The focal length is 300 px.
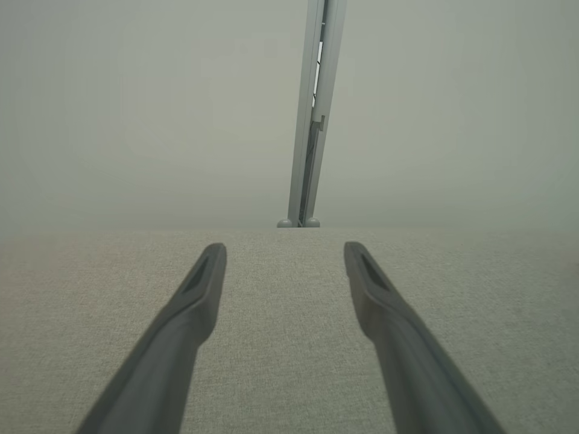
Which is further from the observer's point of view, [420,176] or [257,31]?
[420,176]

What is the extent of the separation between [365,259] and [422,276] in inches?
12.74

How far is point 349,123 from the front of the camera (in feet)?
2.350

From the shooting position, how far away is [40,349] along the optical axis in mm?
238

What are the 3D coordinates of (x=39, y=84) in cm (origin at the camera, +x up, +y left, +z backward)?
(26.6, 50.0, -57.9)

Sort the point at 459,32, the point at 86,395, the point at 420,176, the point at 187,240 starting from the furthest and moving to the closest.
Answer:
the point at 420,176 → the point at 459,32 → the point at 187,240 → the point at 86,395

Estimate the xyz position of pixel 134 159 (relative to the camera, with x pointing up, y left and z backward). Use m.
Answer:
(0.132, 0.353, -0.673)

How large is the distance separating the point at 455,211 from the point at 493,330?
0.637 meters

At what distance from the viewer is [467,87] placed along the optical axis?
704mm

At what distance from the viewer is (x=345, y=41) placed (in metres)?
0.639

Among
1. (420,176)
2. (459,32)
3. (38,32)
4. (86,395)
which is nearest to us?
(86,395)

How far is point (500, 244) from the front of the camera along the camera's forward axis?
499mm

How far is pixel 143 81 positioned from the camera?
609 millimetres

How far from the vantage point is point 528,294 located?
36.3 centimetres

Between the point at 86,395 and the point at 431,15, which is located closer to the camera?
the point at 86,395

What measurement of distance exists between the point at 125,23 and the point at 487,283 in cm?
75.6

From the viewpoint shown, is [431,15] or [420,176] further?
[420,176]

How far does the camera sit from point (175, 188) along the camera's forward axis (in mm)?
717

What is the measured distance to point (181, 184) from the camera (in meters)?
0.716

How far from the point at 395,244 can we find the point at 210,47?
0.524m

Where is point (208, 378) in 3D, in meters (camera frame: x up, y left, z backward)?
(-0.129, 0.064, -0.227)

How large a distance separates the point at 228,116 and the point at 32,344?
21.51 inches

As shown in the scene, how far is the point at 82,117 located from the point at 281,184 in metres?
0.457
